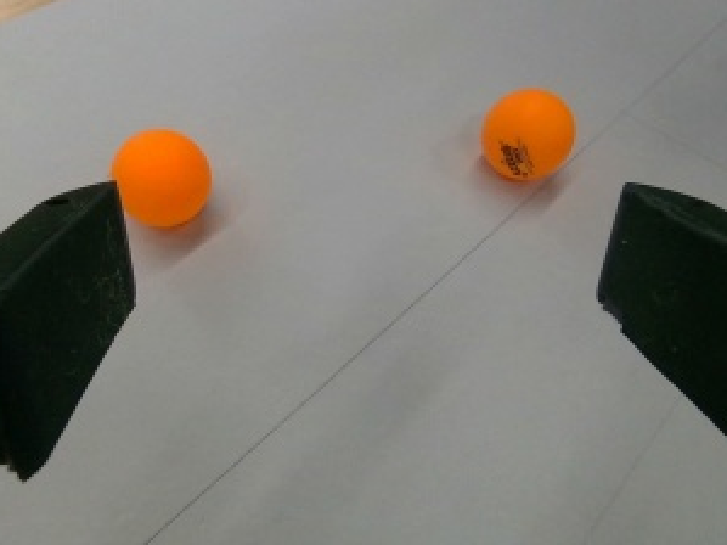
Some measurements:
Q: Quick one: is the orange ball seen at (528, 125) under 0.09 m wide?
A: yes
